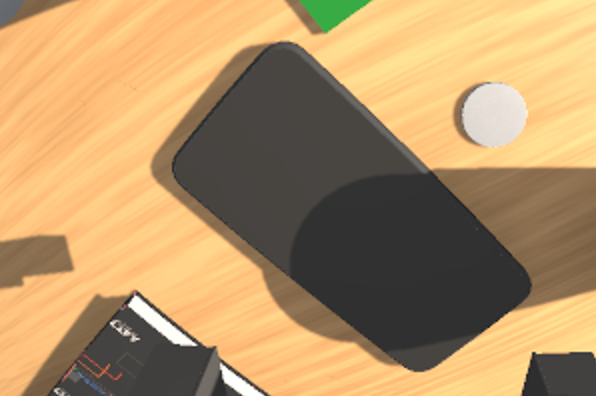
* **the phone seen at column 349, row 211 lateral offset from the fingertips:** Left 1.1 cm.
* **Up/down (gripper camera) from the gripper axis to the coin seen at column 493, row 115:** Up.
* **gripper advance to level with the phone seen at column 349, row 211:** 9.4 cm.
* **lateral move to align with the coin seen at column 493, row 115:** Right 4.3 cm.
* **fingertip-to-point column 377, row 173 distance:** 9.6 cm.
